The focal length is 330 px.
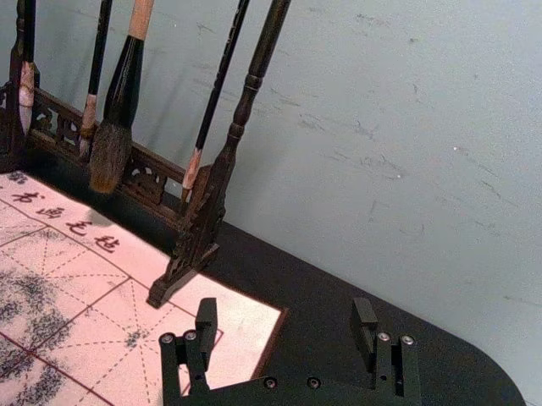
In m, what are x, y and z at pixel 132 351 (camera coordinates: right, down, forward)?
(-0.102, 0.111, 0.248)

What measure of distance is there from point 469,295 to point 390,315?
9.6cm

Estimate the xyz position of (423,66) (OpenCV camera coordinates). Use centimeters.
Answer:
(15.6, -13.8, 33.3)

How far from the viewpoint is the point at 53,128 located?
417 mm

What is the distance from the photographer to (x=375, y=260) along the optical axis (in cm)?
41.2

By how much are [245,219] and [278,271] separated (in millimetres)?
87

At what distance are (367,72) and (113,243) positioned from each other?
0.317 meters

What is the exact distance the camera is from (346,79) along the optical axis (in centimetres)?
35.6

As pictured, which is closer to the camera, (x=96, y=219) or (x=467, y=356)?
(x=96, y=219)

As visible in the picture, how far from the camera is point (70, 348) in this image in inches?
9.17

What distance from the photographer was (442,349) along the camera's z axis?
37.7 cm

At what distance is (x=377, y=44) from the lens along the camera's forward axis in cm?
33.8

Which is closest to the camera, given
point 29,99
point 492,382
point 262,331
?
point 262,331

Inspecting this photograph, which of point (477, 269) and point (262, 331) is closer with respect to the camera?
point (262, 331)

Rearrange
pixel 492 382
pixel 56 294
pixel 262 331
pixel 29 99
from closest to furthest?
pixel 56 294 < pixel 262 331 < pixel 29 99 < pixel 492 382

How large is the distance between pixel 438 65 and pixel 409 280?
0.805 feet

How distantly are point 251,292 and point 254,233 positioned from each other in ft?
0.357

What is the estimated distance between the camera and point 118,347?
246 millimetres

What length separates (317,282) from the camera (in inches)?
15.86

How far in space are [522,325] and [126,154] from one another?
473 millimetres

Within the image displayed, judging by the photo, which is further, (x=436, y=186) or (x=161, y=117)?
(x=161, y=117)

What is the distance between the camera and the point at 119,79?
26.8 cm

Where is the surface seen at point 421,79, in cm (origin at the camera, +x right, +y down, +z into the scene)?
(15.5, -12.6, 33.7)
